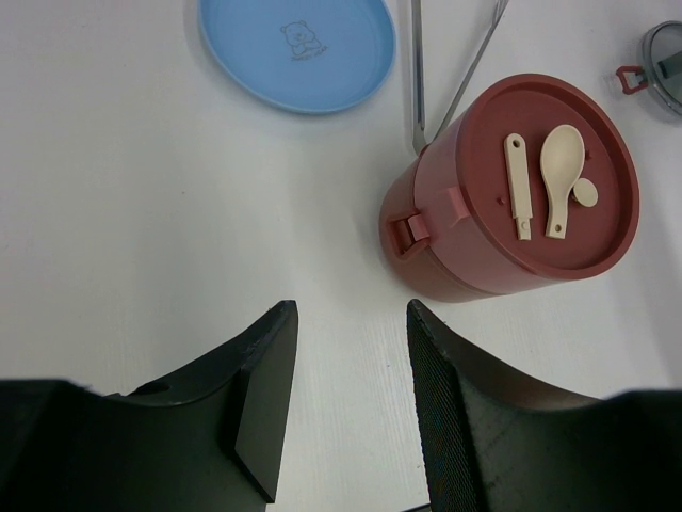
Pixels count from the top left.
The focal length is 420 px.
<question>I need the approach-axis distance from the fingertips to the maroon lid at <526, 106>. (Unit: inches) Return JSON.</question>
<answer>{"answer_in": 7.4}</answer>
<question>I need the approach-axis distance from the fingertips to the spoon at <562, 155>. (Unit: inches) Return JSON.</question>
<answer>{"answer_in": 5.9}</answer>
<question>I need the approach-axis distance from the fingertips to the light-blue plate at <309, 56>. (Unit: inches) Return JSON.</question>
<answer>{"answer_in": 14.0}</answer>
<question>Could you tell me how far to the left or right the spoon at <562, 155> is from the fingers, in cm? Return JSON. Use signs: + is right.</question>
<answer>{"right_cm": 14.2}</answer>
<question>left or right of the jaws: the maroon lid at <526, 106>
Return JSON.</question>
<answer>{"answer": "right"}</answer>
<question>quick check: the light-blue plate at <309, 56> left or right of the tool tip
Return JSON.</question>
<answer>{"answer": "left"}</answer>
